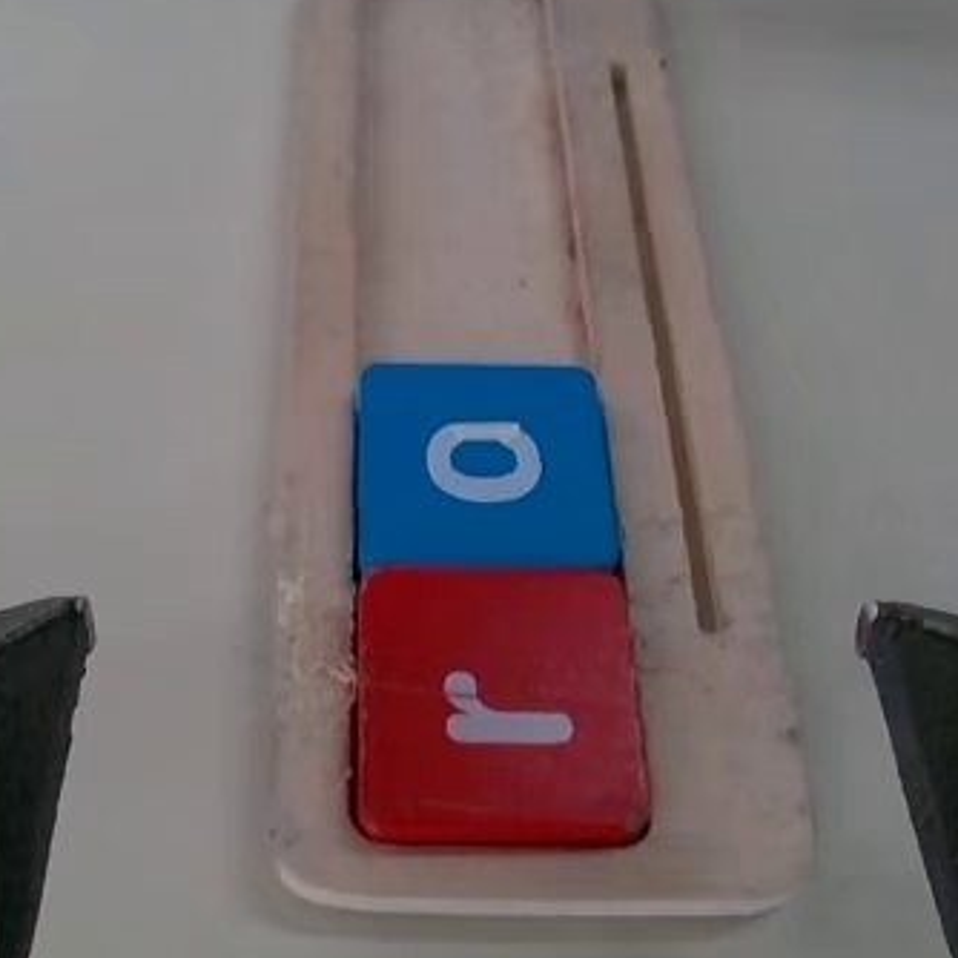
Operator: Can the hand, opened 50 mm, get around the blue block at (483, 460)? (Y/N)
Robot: Y.
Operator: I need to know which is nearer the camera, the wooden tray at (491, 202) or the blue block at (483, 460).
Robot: The blue block.
